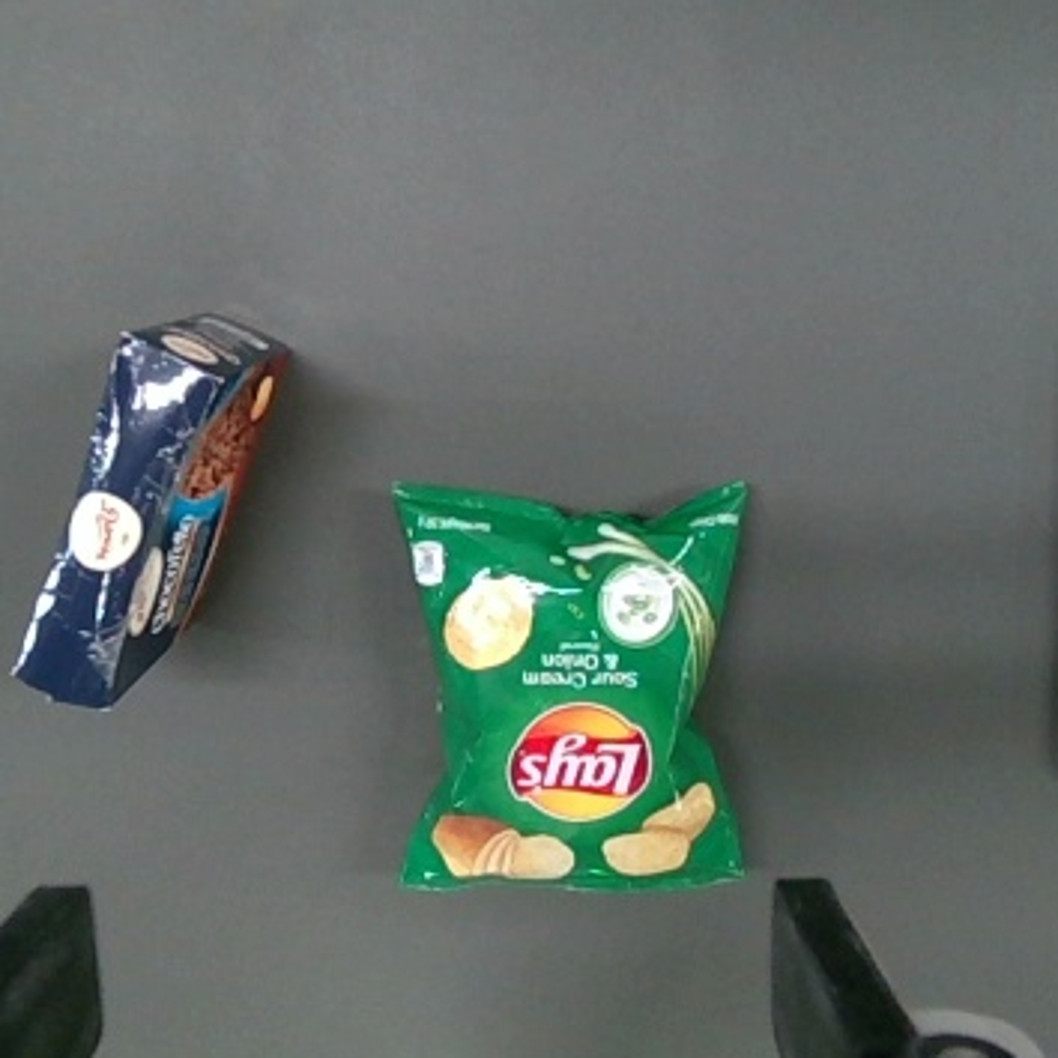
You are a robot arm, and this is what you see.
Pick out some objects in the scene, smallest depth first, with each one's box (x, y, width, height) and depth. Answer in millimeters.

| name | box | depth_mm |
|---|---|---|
| dark blue cookie package | [12, 314, 278, 394] | 448 |
| green chip bag | [395, 481, 352, 410] | 516 |

